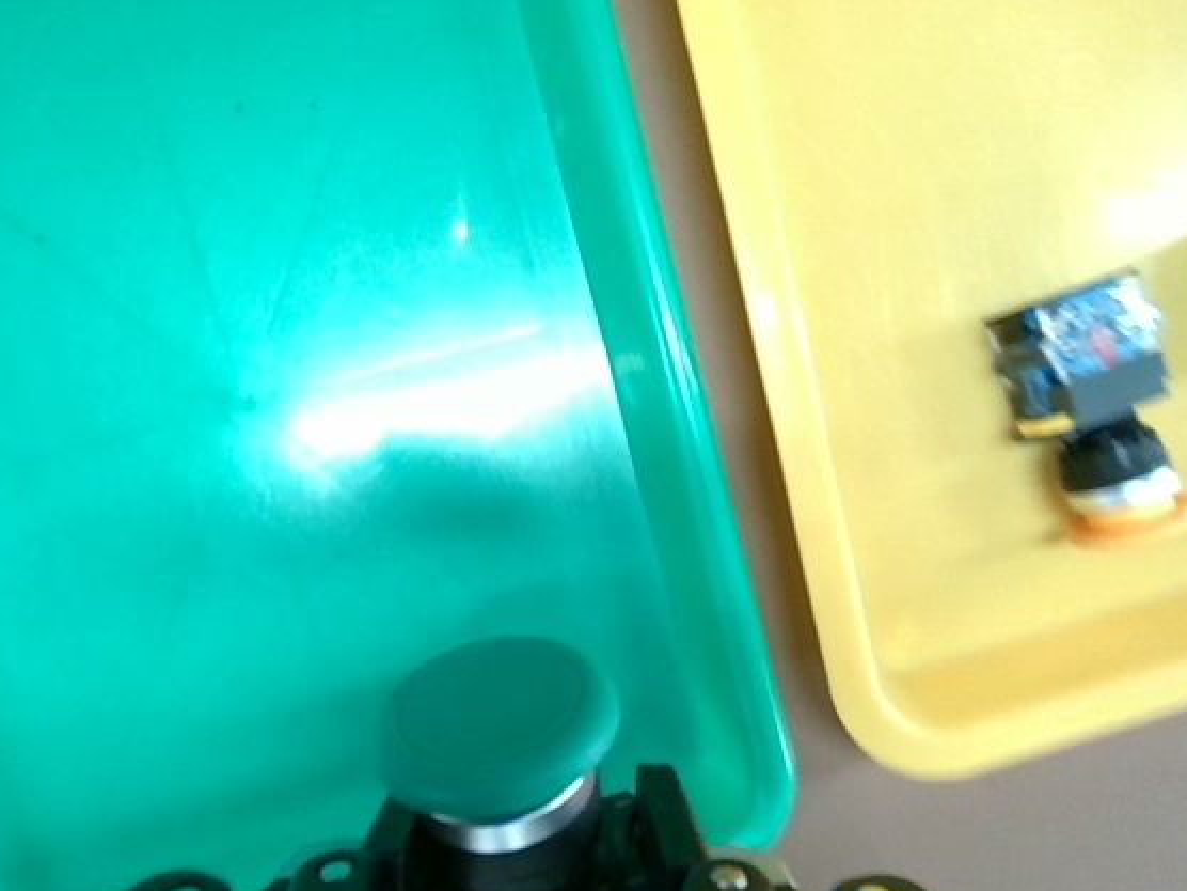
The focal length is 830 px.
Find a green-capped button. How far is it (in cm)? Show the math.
Location: (500, 721)
Endpoints: (380, 758), (616, 699)
Apparent size = sqrt((616 - 380)^2 + (758 - 699)^2) = 243 px
Physical size ≈ 4.0 cm
Distance from the camera = focal length * physical size / apparent size = 830 * 4.0 / 243 = 13.7 cm
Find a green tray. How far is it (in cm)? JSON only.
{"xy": [310, 394], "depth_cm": 24.0}
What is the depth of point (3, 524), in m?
0.232
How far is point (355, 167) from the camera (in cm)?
23.6
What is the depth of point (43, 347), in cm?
23.0
